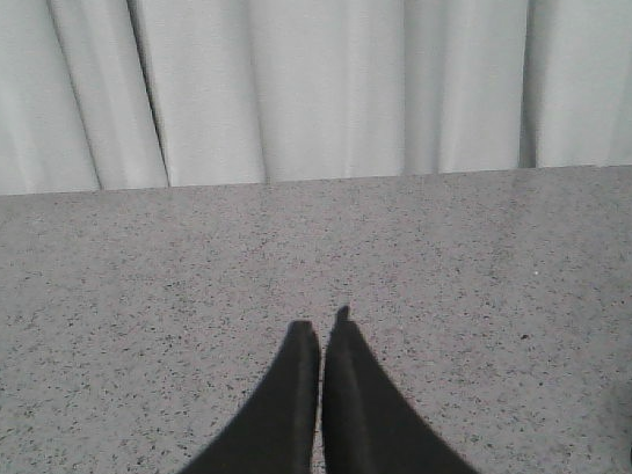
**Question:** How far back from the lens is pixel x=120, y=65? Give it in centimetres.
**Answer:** The camera is 54.5 cm from pixel x=120, y=65.

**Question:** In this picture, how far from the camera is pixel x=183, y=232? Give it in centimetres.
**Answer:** It's roughly 54.1 cm from the lens.

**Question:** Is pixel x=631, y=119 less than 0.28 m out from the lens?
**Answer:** No

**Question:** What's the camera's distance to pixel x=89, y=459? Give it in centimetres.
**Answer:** Close to 33.9 cm.

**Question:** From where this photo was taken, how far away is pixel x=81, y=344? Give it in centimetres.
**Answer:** That's 41.8 cm.

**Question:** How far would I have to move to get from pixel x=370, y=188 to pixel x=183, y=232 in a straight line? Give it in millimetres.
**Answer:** That's roughly 202 mm.

